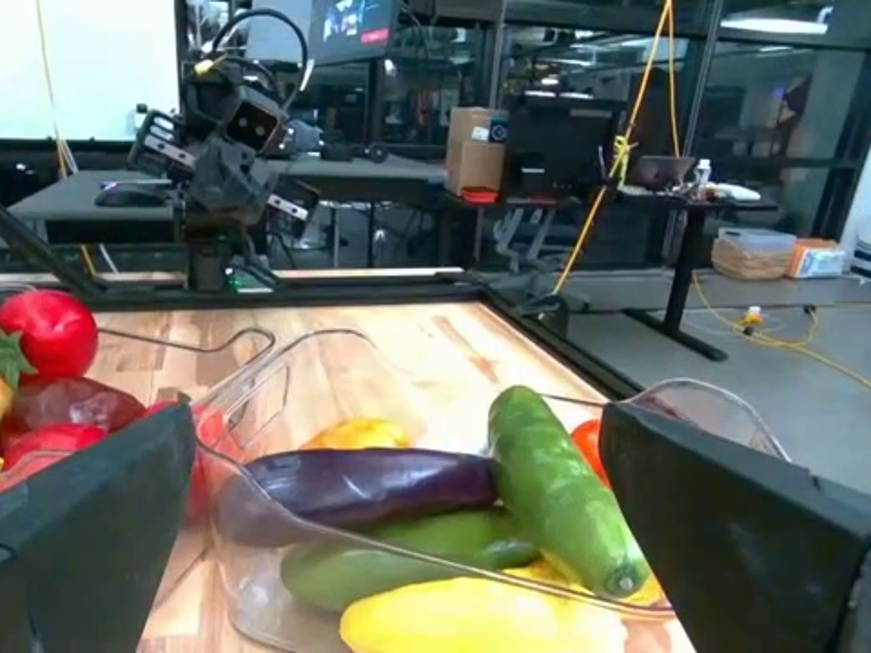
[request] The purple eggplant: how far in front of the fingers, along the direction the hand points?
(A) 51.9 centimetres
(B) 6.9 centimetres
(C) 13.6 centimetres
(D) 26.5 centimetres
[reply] (C) 13.6 centimetres
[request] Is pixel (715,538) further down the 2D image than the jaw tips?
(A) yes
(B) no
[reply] (A) yes
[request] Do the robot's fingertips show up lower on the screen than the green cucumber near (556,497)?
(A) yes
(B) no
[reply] (B) no
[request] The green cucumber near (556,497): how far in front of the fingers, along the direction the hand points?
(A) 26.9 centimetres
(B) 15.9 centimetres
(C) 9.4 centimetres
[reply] (C) 9.4 centimetres
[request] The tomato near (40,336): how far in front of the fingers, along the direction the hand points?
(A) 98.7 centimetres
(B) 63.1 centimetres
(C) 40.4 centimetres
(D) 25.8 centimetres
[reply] (D) 25.8 centimetres
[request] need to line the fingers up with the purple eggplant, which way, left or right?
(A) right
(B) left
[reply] (B) left
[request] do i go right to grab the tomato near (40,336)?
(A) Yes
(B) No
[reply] (B) No
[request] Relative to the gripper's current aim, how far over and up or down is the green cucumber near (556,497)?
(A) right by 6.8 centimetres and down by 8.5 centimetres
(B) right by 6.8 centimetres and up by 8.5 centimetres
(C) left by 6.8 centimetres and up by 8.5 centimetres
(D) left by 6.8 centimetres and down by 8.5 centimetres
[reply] (A) right by 6.8 centimetres and down by 8.5 centimetres
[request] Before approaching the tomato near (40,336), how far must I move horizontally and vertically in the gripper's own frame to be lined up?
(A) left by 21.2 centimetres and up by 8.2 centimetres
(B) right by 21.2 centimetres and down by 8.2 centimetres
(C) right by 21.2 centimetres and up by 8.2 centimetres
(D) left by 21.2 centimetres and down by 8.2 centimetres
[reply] (D) left by 21.2 centimetres and down by 8.2 centimetres
